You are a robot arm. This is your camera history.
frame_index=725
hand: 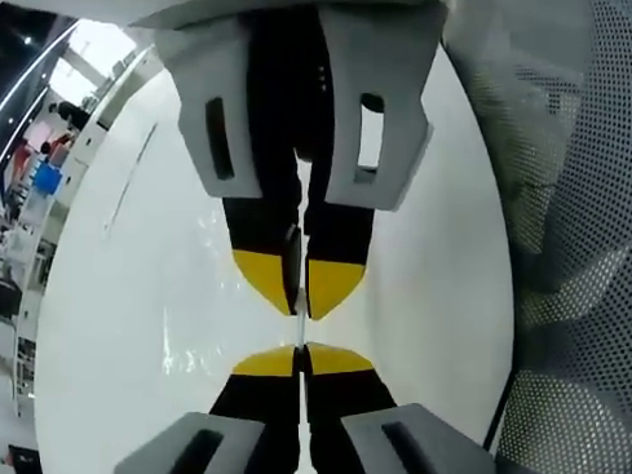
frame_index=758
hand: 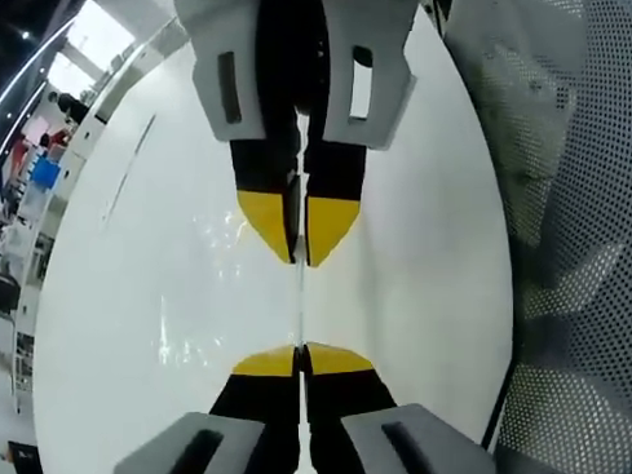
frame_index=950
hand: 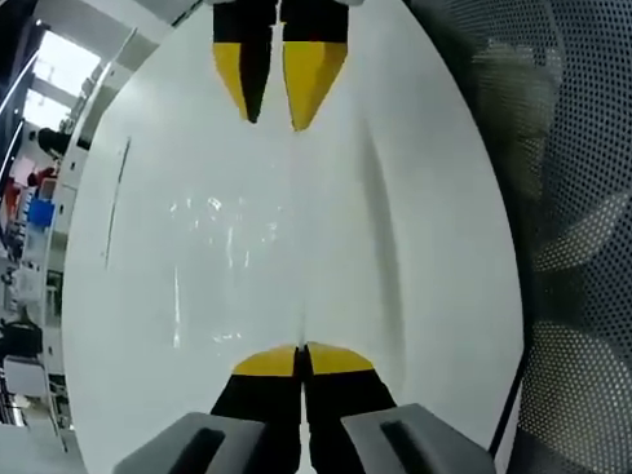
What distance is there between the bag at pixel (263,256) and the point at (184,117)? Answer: ~28.3 centimetres
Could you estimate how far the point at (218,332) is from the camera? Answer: ~22.8 centimetres
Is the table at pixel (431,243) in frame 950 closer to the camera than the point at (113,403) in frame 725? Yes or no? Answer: Yes
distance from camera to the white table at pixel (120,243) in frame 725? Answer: ~37.2 centimetres
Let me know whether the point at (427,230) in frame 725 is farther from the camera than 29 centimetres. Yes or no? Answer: No
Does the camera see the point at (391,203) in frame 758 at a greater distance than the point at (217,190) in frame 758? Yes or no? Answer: No
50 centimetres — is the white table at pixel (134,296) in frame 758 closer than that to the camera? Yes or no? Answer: Yes
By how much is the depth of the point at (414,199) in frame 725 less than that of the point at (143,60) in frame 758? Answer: 179.8 centimetres
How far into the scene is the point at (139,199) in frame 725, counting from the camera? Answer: ~39.0 centimetres
